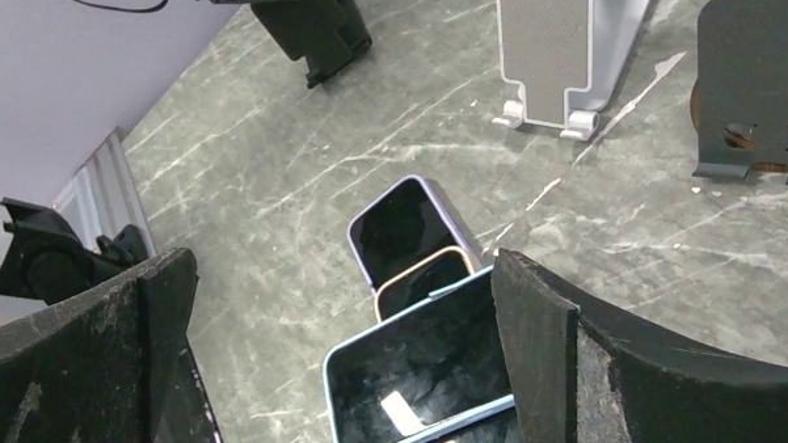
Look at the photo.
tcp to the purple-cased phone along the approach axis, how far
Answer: About 16.4 cm
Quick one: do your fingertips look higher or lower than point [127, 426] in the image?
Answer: Higher
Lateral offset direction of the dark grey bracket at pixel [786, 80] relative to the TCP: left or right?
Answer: Right
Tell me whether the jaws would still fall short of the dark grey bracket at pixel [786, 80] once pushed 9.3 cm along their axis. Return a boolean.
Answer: True
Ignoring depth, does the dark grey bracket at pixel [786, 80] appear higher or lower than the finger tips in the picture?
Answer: Higher
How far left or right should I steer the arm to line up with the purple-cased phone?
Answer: 3.2 cm right
